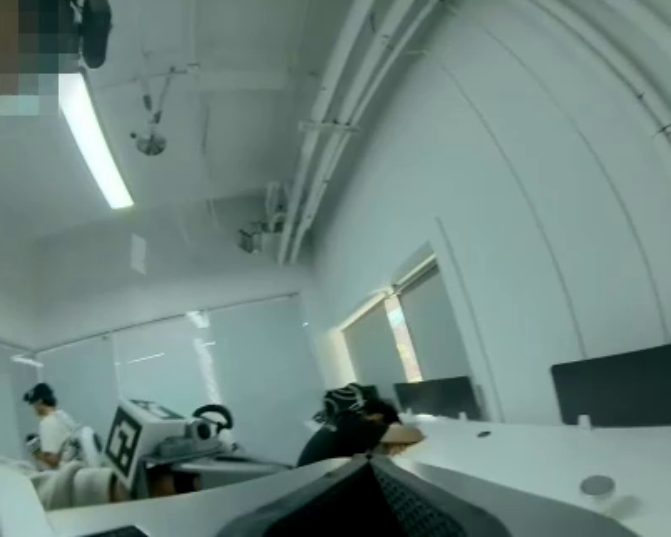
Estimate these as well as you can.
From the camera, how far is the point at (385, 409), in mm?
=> 1260 millimetres
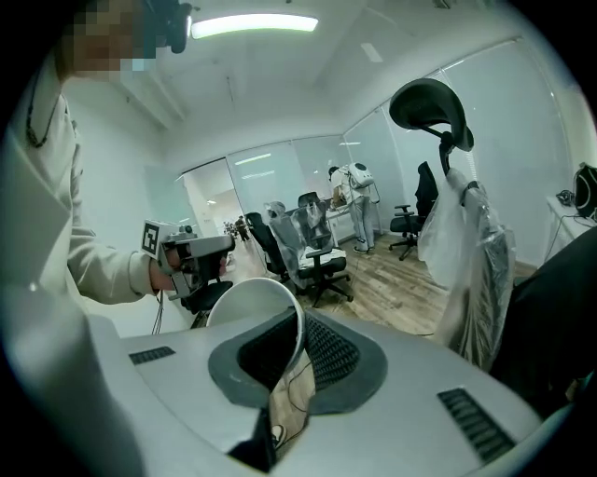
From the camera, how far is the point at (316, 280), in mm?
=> 1337 millimetres
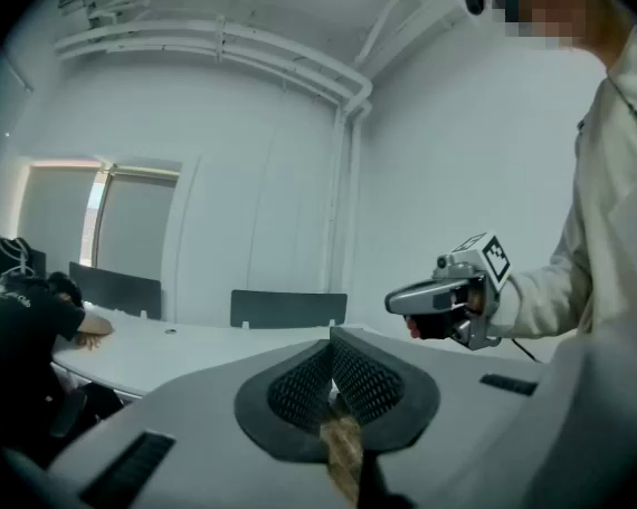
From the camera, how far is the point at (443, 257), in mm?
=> 226 millimetres
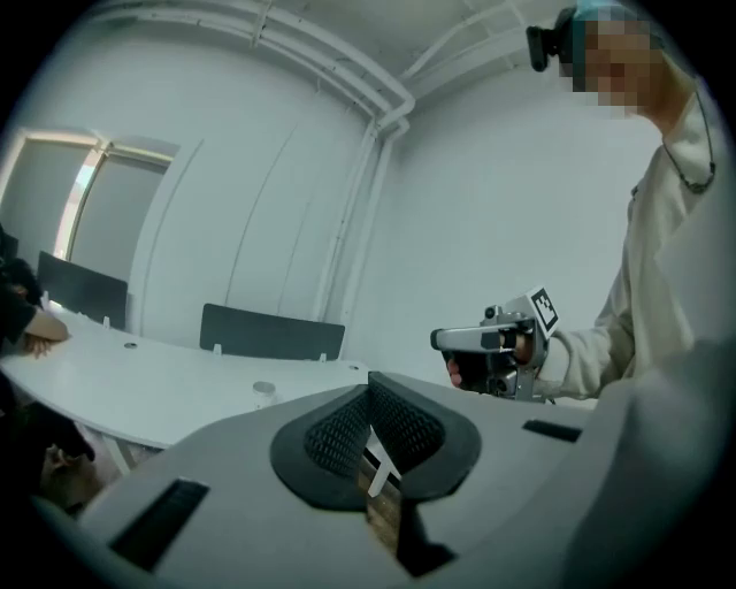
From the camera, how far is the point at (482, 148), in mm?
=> 900 millimetres
